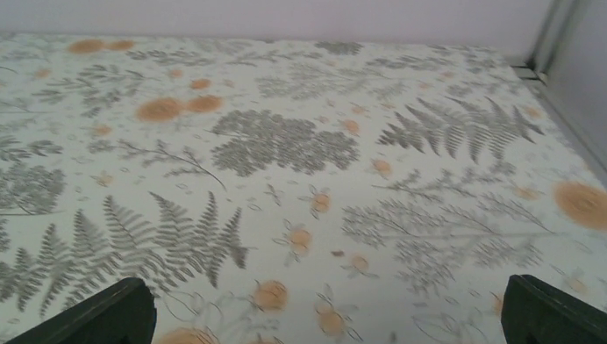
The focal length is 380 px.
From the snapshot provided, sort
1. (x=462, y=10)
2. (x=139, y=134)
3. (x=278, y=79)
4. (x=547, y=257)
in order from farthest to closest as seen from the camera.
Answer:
1. (x=462, y=10)
2. (x=278, y=79)
3. (x=139, y=134)
4. (x=547, y=257)

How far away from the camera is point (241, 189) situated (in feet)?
0.921

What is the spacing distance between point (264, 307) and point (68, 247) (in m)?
0.133

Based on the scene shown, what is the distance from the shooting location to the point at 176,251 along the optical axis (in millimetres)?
241

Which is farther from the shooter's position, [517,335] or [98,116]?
[98,116]

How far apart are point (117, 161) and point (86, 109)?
91 mm

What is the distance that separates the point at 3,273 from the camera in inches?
9.10

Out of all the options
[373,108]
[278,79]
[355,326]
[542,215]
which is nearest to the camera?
[355,326]

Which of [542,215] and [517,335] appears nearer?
[517,335]

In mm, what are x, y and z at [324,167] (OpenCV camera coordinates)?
(17, -4, 299)

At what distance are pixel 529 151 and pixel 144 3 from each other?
17.61 inches

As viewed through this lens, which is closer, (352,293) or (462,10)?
(352,293)

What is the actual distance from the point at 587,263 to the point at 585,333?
0.213 metres

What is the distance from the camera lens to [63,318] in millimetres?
74

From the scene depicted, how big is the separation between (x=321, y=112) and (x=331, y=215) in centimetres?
12.6

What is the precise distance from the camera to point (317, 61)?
42.9cm

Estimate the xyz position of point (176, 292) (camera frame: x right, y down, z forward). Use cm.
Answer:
(-7.2, 6.9, 22.1)

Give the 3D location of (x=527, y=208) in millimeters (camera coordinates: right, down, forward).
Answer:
(163, 27, 265)

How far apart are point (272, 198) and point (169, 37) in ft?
1.027

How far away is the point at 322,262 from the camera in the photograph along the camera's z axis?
234 millimetres

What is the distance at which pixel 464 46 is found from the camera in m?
0.461

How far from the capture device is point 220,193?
0.278 metres

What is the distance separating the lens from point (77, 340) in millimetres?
73
